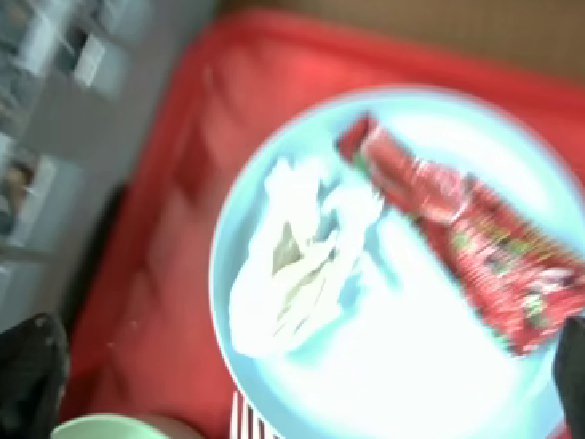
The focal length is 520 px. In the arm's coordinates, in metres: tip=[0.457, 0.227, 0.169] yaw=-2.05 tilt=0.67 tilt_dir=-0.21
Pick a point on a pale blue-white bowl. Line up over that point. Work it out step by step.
Pale blue-white bowl: at (405, 372)
Spot straight below the gripper: (380, 294)
Offset right in the image ≈ 0.011 m
Offset up in the image ≈ -0.036 m
Image right, in the arm's axes = (cos(yaw), sin(yaw)) = (cos(-2.05), sin(-2.05)) = (-0.461, -0.887)
Image up, in the arm's axes = (-sin(yaw), cos(yaw)) = (0.887, -0.461)
Move = offset right · image right + offset up · image up = 0.011 · (-0.461, -0.887) + (-0.036) · (0.887, -0.461) = (-0.037, 0.007) m
New position = tip + move = (0.457, 0.227) + (-0.037, 0.007) = (0.420, 0.234) m
Distance to move = √((-0.037)² + 0.007²) = 0.038 m
Lined up before the move (within 0.02 m)? 0.038 ≥ 0.02, so no
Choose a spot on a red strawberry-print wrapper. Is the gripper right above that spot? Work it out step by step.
Red strawberry-print wrapper: at (529, 284)
Spot straight below the gripper: (380, 294)
Offset right in the image ≈ 0.068 m
Offset up in the image ≈ 0.006 m
Image right, in the arm's axes = (cos(yaw), sin(yaw)) = (cos(-2.05), sin(-2.05)) = (-0.461, -0.887)
Image up, in the arm's axes = (-sin(yaw), cos(yaw)) = (0.887, -0.461)
Move = offset right · image right + offset up · image up = 0.068 · (-0.461, -0.887) + 0.006 · (0.887, -0.461) = (-0.026, -0.063) m
New position = tip + move = (0.457, 0.227) + (-0.026, -0.063) = (0.431, 0.164) m
Distance to move = √((-0.026)² + (-0.063)²) = 0.068 m
Lined up (within 0.02 m)? 0.068 ≥ 0.02, so no
